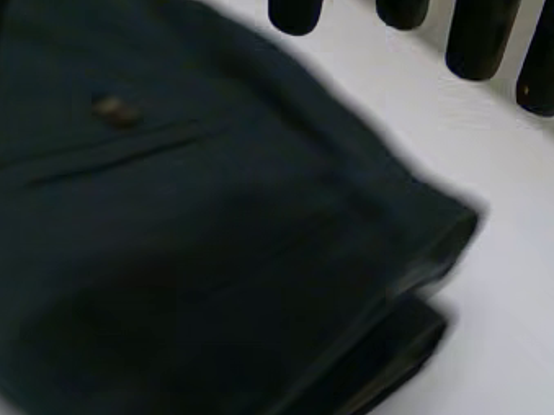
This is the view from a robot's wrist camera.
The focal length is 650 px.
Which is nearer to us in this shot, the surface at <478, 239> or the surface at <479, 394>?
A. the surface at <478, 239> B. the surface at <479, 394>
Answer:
B
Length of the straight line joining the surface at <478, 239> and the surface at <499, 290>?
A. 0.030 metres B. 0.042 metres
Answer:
B
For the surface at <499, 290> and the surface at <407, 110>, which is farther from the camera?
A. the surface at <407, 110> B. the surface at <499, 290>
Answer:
A
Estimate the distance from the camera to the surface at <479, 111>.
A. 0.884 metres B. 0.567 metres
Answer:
B
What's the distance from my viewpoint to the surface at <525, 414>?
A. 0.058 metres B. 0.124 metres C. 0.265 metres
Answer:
C
